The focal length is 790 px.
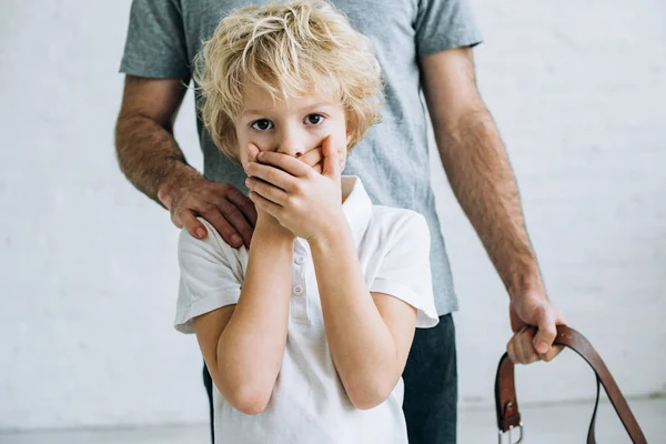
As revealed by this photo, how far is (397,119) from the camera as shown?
1.29m

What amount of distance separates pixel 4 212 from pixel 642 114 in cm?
258

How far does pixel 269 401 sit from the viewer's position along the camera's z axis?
37.1 inches

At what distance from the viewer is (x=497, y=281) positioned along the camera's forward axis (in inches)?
128

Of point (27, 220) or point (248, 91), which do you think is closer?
point (248, 91)

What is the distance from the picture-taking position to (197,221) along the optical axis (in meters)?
1.06

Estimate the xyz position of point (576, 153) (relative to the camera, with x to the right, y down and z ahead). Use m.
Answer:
(0.99, -0.28, 3.20)

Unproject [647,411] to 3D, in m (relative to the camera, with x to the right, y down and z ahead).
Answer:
(1.26, 0.76, 3.17)

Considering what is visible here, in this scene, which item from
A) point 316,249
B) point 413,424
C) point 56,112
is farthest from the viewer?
point 56,112

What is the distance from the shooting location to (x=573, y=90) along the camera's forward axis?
3.19 meters

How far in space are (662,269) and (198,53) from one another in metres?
2.62

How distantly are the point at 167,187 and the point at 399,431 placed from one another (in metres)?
0.51

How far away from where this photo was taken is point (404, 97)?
4.25 ft

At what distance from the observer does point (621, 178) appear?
3227mm

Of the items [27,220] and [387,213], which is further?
[27,220]

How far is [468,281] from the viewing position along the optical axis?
3234 millimetres

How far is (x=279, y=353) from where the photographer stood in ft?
3.00

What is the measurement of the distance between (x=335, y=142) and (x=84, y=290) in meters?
2.40

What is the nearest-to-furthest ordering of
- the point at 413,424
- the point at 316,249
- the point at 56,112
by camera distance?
the point at 316,249
the point at 413,424
the point at 56,112

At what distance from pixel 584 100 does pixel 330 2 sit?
2224 mm

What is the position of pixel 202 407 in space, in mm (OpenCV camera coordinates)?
(-534, 761, 3232)

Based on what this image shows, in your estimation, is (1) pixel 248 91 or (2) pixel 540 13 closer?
(1) pixel 248 91

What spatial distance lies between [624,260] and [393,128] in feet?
7.44
